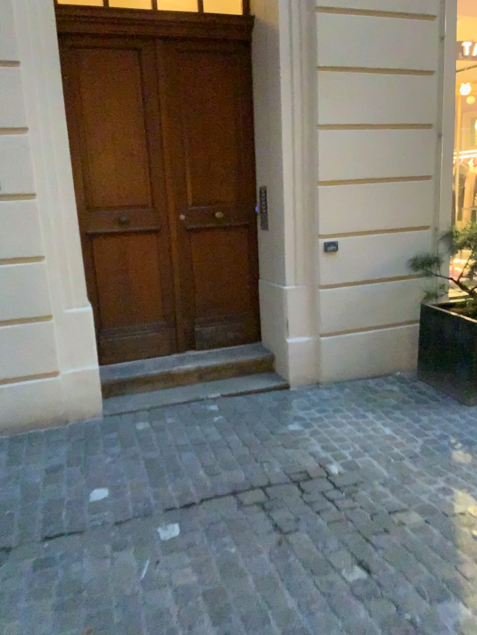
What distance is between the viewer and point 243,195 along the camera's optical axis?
4254 mm

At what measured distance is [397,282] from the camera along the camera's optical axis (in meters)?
4.16

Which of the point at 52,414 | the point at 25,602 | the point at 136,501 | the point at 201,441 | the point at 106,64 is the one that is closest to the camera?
the point at 25,602

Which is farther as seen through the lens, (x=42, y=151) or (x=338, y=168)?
(x=338, y=168)

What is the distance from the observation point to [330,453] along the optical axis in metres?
3.01

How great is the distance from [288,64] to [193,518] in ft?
9.49

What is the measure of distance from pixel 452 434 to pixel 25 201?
2.95 m

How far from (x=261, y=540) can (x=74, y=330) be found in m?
1.89

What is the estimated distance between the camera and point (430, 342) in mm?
4004

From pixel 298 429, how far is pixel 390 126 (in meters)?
2.28

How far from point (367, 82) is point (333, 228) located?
105cm

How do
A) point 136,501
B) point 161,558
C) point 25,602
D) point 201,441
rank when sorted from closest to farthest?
point 25,602 → point 161,558 → point 136,501 → point 201,441

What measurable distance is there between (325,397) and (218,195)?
1.75m

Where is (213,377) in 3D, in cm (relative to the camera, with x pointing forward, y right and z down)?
(412, -18, 52)

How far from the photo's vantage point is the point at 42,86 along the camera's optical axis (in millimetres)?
3148

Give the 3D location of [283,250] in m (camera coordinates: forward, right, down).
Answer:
(3.92, 0.34, -0.44)

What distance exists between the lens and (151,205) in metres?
4.02

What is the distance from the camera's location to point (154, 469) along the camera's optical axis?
288 centimetres

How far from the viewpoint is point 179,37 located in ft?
12.6

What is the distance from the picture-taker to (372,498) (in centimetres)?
252

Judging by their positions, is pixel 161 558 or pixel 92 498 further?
pixel 92 498

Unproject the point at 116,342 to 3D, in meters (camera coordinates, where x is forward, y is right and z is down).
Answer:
(4.09, -0.93, 0.24)

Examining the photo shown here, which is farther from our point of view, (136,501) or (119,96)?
(119,96)
